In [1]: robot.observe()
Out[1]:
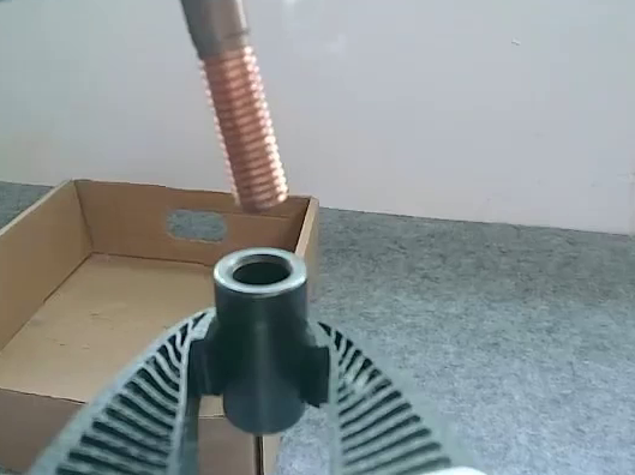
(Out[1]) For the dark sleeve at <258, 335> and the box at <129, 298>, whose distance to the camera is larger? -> The box
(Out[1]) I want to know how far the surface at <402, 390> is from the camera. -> 0.098m
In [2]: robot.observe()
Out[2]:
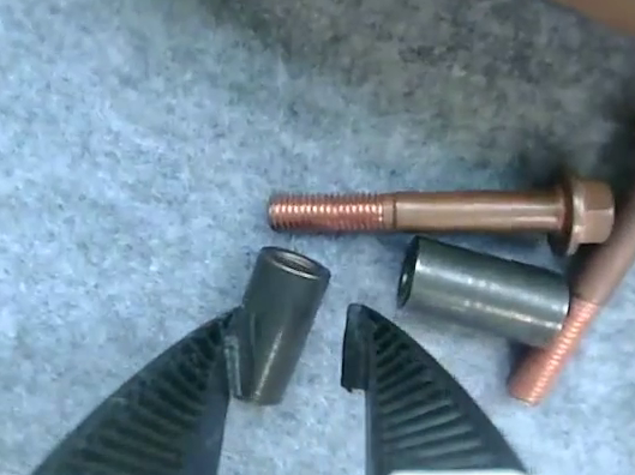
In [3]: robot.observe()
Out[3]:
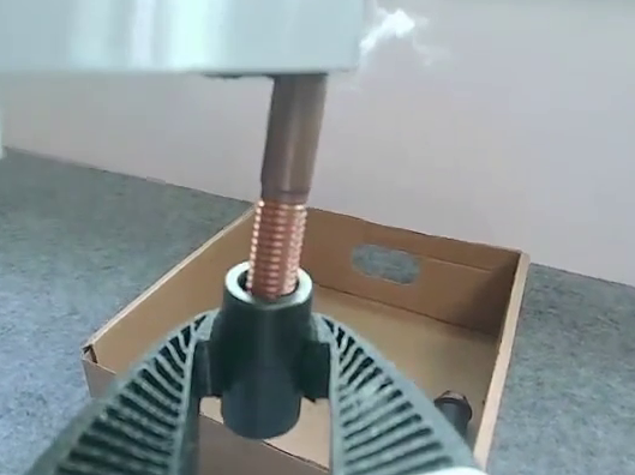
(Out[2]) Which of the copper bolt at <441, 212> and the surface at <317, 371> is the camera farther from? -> The surface at <317, 371>
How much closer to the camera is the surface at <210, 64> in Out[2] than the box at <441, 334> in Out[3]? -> 0.226m
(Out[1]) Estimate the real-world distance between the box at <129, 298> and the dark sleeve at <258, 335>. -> 0.292m
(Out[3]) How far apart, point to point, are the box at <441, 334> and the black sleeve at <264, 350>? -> 0.270m
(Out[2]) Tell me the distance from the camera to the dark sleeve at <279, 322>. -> 0.118m
